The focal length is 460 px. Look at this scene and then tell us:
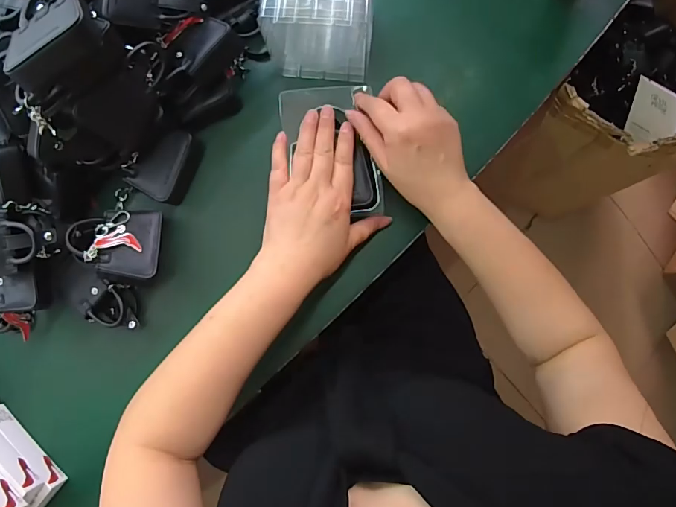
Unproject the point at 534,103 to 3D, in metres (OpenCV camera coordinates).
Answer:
(0.227, -0.168, 0.467)

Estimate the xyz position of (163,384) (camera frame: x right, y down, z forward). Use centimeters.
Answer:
(-14.0, 10.7, 34.2)

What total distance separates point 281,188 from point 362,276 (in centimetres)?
12.7

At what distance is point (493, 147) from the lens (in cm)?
47.2

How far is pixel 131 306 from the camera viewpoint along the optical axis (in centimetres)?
45.6

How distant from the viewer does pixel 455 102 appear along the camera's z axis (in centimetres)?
46.5

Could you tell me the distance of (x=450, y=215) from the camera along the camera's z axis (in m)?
0.400

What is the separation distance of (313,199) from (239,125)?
0.465ft

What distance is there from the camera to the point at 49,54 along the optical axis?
0.889ft

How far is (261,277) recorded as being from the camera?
38.0 cm

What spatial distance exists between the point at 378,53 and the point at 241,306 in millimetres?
308

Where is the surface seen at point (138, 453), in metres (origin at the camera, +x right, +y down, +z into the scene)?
(-0.151, 0.157, 0.308)

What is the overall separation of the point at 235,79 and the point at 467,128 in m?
0.258

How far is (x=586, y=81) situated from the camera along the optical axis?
2.262ft

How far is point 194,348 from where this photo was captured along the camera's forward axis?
0.354 m

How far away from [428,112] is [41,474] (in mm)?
583

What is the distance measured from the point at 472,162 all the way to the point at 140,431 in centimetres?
41.6

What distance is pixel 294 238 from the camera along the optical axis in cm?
39.1
